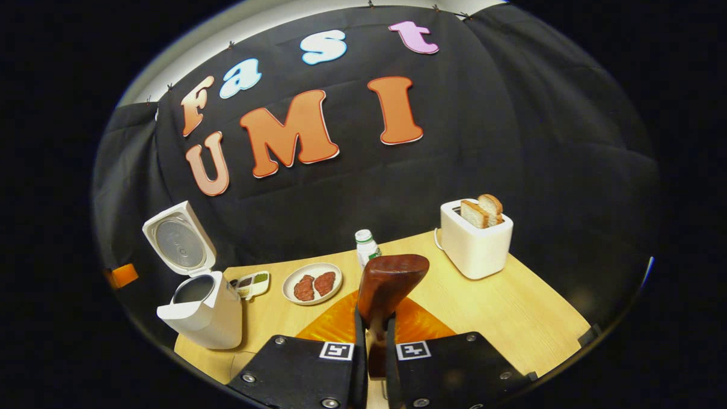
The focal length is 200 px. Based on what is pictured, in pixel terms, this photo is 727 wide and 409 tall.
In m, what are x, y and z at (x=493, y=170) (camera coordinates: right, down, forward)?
(0.524, -0.157, 0.639)

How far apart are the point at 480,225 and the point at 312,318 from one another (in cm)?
46.9

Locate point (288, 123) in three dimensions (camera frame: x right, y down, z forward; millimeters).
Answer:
(-268, -325, 590)

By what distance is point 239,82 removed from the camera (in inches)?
19.50

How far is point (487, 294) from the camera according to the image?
0.32 meters

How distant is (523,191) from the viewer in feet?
2.14

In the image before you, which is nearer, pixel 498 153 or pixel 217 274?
pixel 217 274

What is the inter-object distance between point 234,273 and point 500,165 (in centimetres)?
128.5

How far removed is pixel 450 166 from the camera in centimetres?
65.5

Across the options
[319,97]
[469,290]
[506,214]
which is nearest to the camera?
[469,290]

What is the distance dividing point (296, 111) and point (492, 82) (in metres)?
0.79

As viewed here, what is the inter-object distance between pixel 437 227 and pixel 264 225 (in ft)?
2.38

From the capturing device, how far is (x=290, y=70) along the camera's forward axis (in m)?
0.50

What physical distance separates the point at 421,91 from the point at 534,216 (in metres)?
0.75

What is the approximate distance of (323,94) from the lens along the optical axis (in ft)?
1.82

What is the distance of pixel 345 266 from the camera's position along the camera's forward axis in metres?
0.61

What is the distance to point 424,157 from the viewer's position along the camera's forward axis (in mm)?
644

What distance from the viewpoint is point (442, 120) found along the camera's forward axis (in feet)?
1.93

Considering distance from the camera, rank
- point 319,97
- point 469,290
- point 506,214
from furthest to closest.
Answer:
point 506,214, point 319,97, point 469,290

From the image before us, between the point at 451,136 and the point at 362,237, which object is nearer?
the point at 362,237

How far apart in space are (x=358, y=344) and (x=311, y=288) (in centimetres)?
50.9

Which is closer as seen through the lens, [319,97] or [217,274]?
[217,274]

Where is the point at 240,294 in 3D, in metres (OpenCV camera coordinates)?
(-0.449, 0.364, 0.518)
